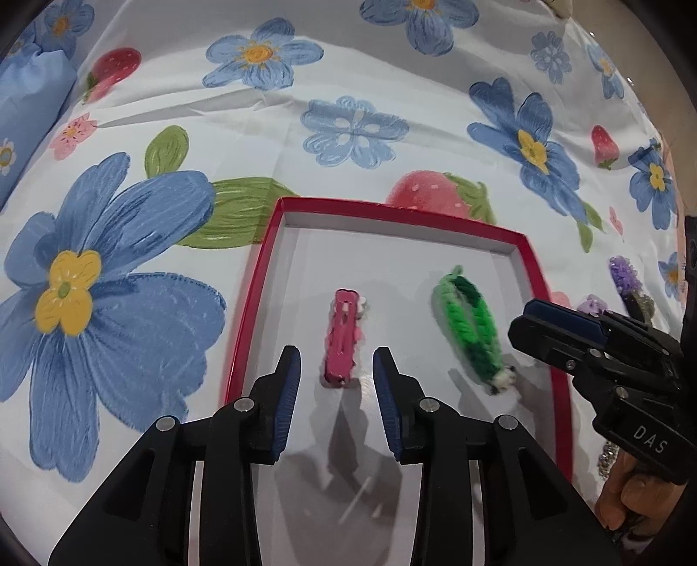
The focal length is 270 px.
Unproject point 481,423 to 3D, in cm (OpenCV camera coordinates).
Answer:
(4.7, 4.5, 7.0)

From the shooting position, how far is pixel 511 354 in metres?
0.164

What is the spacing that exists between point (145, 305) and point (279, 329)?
9.1 cm

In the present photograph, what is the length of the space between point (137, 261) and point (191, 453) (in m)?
0.146

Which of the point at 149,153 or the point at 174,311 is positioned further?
the point at 149,153

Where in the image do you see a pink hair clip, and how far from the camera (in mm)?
(342, 335), 153 mm

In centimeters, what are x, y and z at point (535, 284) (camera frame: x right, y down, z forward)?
(16.3, -0.1, 17.6)

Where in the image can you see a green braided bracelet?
(468,324)

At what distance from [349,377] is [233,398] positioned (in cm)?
6.3

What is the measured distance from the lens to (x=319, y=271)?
0.181m

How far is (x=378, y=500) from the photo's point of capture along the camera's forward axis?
11.3 cm

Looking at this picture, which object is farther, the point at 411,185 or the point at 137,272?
the point at 411,185

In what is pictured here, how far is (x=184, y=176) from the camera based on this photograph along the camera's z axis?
189 mm

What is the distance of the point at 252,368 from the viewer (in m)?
0.139

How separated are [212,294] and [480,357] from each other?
174 millimetres

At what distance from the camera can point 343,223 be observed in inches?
7.79

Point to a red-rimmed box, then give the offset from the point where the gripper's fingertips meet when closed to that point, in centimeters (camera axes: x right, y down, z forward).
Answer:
(540, 278), offset (16.5, -4.1, 3.9)

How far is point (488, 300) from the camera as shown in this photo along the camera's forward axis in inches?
7.27

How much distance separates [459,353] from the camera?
0.162m
